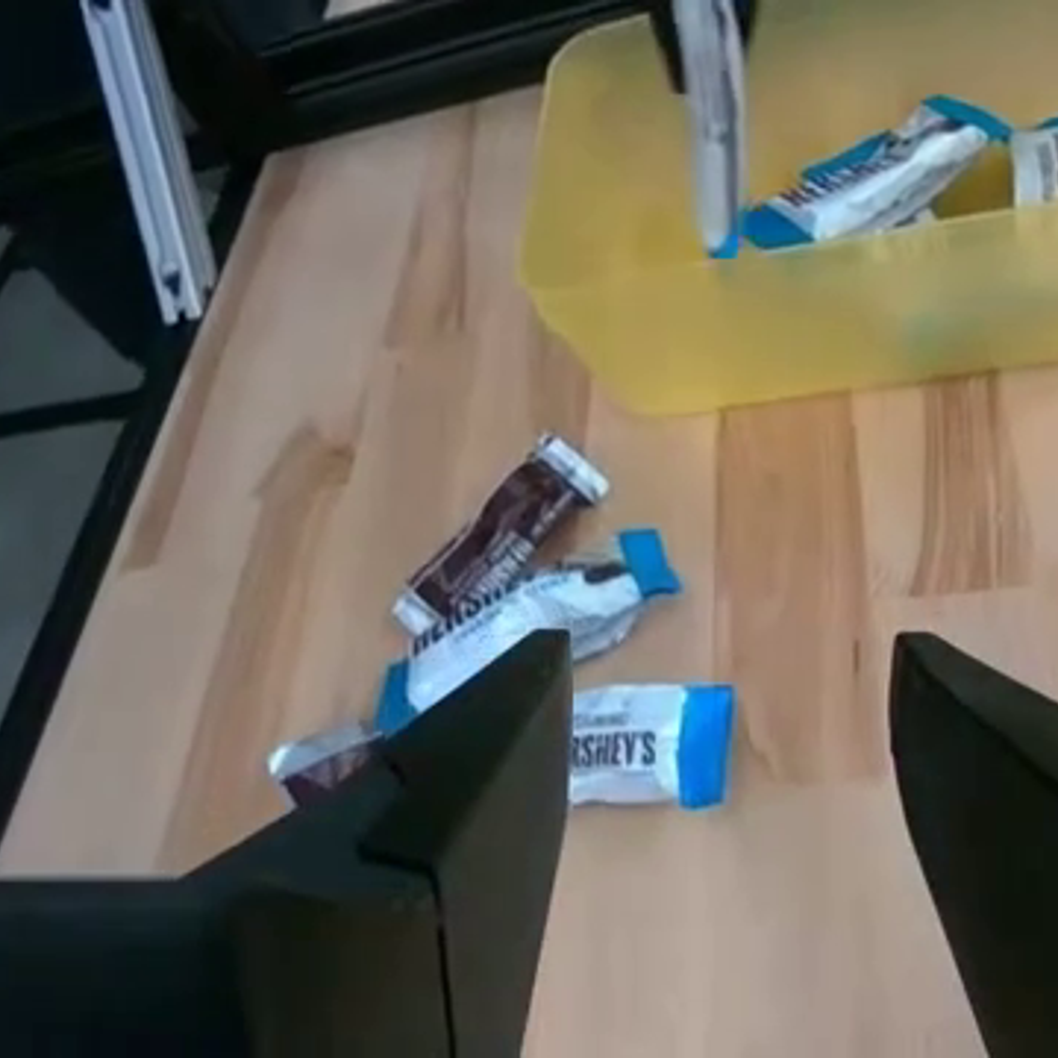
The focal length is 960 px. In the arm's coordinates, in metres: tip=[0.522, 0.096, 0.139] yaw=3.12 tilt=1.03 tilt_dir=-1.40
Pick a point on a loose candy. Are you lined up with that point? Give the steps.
Loose candy: pixel (515, 601)
Spot straight below the gripper: (894, 953)
Error right in the image ≈ -0.088 m
Error up in the image ≈ 0.092 m
Image right, in the arm's axes = (cos(yaw), sin(yaw)) = (cos(3.12), sin(3.12)) = (-1.000, 0.022)
Image up, in the arm's axes = (-sin(yaw), cos(yaw)) = (-0.022, -1.000)
Move = error right × image right + error up × image up = -0.088 × (-1.000, 0.022) + 0.092 × (-0.022, -1.000) = (0.086, -0.094) m
New position = tip + move = (0.522, 0.096) + (0.086, -0.094) = (0.608, 0.002) m
Distance to move = √(0.086² + (-0.094)²) = 0.127 m
Lined up (within 0.02 m)? 0.127 ≥ 0.02, so no
